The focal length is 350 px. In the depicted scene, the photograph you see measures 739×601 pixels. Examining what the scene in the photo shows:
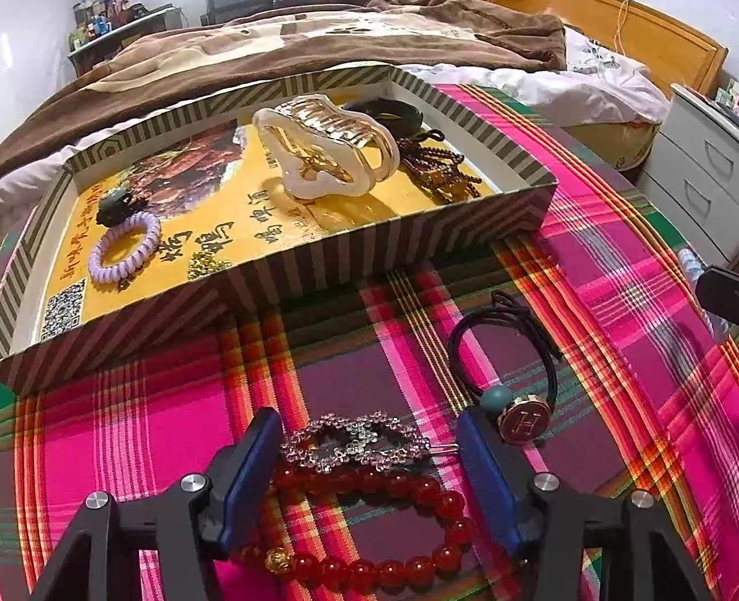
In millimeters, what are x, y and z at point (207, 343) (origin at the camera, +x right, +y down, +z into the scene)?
(-72, 18, 143)

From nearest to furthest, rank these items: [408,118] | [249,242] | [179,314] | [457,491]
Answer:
[457,491]
[179,314]
[249,242]
[408,118]

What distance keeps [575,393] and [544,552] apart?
95 millimetres

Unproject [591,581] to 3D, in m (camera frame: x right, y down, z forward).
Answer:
(0.084, 0.104, 0.078)

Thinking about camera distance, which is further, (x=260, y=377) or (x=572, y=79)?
(x=572, y=79)

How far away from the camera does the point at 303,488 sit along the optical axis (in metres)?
0.107

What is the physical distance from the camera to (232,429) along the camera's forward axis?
12.0cm

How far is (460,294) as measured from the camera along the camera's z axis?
0.526ft

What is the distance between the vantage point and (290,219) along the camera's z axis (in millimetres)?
186

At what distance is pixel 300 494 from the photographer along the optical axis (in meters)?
0.107

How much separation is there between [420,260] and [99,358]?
6.39 inches

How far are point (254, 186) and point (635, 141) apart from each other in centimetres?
101.3

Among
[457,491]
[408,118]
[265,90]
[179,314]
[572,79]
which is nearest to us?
[457,491]

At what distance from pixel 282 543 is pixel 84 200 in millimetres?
308

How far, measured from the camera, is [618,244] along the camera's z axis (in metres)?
0.188

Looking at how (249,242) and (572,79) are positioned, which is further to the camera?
(572,79)

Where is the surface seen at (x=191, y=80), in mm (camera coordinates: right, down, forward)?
(-357, -450, 536)

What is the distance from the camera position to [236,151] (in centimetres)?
23.6

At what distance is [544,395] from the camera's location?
0.128 m

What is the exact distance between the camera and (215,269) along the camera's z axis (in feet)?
0.537

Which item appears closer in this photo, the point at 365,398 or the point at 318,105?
the point at 365,398

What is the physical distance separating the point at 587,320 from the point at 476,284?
61 mm

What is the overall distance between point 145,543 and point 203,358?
0.299 feet
